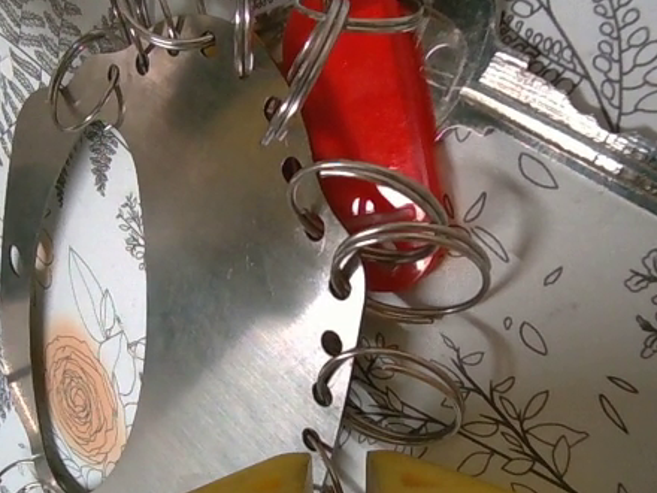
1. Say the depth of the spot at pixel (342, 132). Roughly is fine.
88 millimeters
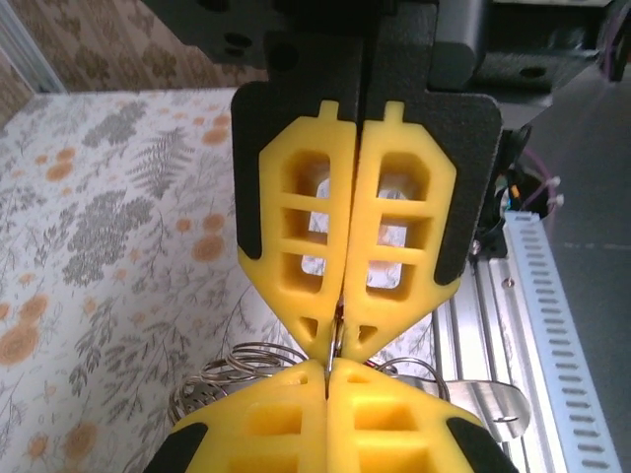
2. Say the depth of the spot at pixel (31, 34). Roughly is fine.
708 millimeters
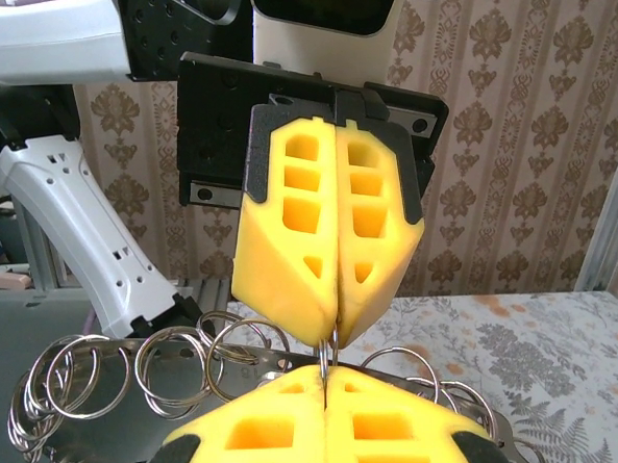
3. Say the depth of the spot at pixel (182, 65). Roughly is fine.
132 millimeters
